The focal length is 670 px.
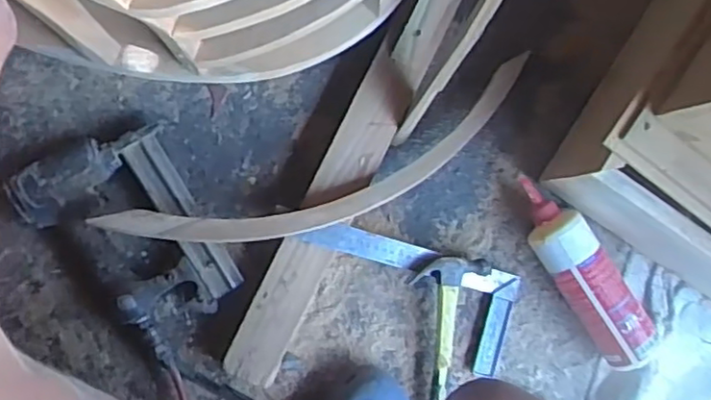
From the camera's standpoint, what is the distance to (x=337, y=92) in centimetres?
73.7

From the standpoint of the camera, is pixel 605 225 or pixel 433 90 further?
pixel 605 225

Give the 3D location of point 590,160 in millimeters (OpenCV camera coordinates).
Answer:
(236, -40, 669)

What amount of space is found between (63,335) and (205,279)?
0.169 meters

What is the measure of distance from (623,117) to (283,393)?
457mm

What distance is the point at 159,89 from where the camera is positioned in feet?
2.460

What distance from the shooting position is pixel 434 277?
0.734 meters

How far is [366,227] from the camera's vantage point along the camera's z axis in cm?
75.6

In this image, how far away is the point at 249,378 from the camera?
2.330 ft

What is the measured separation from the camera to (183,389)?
28.63 inches

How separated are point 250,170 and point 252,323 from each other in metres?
0.173

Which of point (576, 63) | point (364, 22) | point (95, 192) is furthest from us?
point (576, 63)

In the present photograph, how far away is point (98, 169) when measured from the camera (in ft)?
2.288

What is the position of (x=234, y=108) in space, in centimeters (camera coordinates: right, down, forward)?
(-13.8, -10.5, 76.0)

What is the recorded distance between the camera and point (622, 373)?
0.738 metres

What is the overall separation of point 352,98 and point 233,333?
0.942 feet

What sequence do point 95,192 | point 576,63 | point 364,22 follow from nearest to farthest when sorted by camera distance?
point 364,22, point 95,192, point 576,63

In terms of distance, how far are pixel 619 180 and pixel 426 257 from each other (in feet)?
0.702

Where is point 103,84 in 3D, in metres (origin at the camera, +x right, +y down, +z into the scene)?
(-0.282, -0.129, 0.745)

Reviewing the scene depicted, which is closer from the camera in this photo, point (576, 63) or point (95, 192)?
point (95, 192)

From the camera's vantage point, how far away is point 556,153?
0.757 m

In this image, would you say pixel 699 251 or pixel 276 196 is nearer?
pixel 699 251

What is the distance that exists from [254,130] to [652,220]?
435mm
